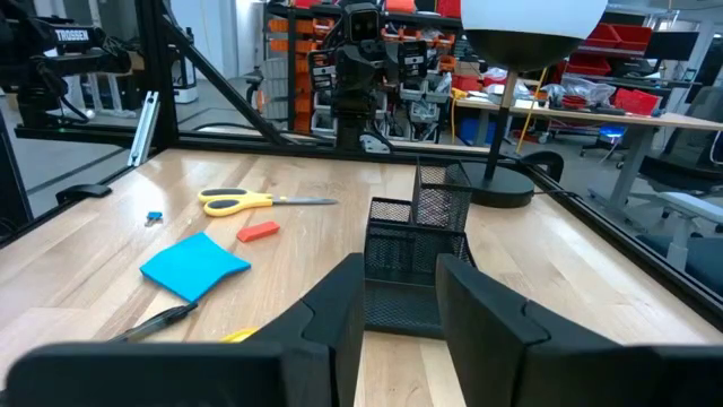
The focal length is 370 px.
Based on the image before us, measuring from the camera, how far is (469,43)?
0.551 m

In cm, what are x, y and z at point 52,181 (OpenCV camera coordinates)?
(-206.5, -15.3, 238.0)

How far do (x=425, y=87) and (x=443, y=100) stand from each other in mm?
131

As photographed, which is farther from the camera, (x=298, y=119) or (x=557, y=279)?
(x=298, y=119)

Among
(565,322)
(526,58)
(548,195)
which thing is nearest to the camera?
(565,322)

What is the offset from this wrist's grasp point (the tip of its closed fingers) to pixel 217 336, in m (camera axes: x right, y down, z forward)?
(-0.128, 0.087, 0.181)

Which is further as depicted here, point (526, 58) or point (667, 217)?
point (667, 217)

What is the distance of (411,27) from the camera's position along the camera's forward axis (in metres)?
2.092

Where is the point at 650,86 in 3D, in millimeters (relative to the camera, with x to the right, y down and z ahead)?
(2824, -1163, 3535)

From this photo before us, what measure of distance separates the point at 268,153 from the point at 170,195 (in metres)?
0.237

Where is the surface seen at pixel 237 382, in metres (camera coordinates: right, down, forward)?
(-0.012, 0.017, 0.035)

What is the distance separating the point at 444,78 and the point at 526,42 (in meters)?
1.780

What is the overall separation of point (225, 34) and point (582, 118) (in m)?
4.823

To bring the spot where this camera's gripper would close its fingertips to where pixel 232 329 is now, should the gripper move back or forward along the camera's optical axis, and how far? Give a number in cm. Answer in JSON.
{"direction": "forward", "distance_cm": 18.8}

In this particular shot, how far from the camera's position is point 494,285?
8.1 centimetres

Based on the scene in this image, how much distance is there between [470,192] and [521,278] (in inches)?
4.79

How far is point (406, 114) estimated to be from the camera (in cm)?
229.5

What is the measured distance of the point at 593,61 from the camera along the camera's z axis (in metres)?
4.057

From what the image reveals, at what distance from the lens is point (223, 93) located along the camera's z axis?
67.2 centimetres

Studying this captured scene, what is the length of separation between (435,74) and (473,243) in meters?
1.875

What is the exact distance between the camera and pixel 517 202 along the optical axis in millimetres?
577

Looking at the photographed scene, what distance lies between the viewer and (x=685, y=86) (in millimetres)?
3582

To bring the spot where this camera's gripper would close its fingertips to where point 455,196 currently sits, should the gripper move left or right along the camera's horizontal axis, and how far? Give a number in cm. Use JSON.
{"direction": "right", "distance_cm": 8.3}

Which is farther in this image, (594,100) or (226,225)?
(594,100)

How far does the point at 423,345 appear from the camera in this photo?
300mm

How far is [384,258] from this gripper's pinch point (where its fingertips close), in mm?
282

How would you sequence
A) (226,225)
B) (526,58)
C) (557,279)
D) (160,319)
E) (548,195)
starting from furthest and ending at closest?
1. (548,195)
2. (526,58)
3. (226,225)
4. (557,279)
5. (160,319)
